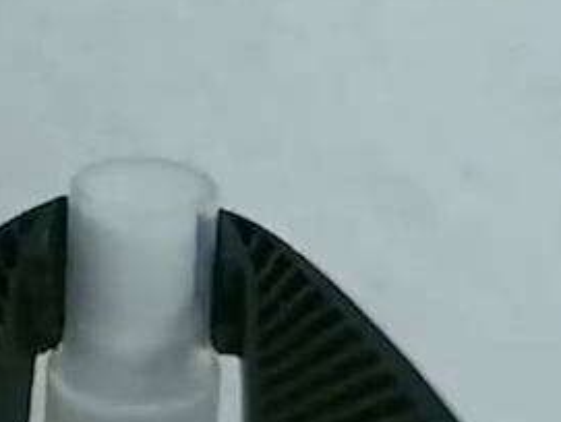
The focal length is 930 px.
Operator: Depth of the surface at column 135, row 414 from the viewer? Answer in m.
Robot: 0.130 m
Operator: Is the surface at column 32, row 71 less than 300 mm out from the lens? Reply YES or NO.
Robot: YES
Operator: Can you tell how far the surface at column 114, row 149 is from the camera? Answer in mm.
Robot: 230 mm
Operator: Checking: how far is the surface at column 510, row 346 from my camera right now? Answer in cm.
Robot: 22.4 cm
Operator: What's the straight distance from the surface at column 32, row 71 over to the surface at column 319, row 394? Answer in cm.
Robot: 15.8 cm
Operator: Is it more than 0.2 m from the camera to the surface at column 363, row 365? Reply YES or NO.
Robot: NO
